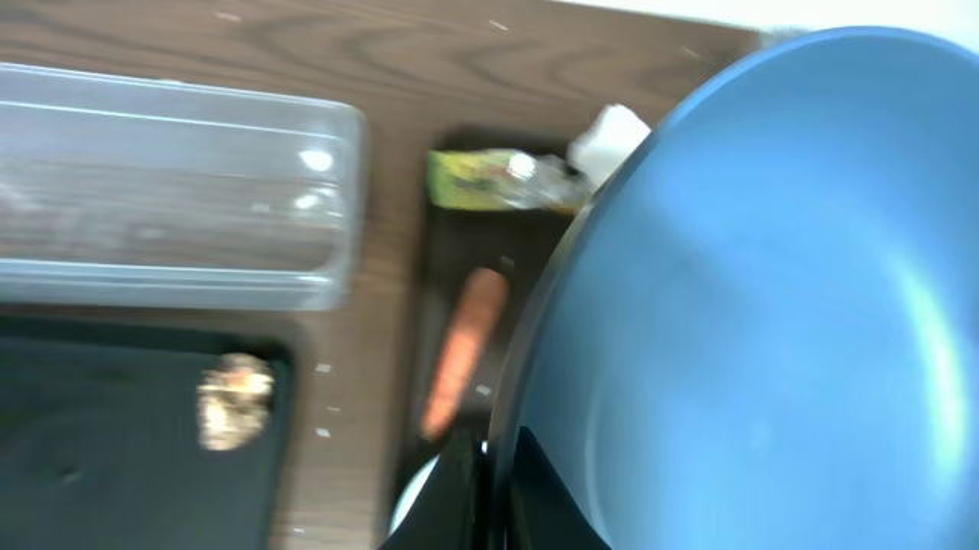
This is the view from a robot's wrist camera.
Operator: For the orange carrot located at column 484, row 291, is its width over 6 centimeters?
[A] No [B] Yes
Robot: [A]
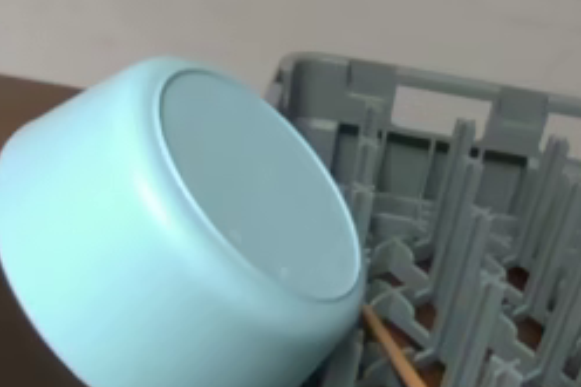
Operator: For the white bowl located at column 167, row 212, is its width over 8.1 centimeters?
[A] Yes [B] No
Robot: [A]
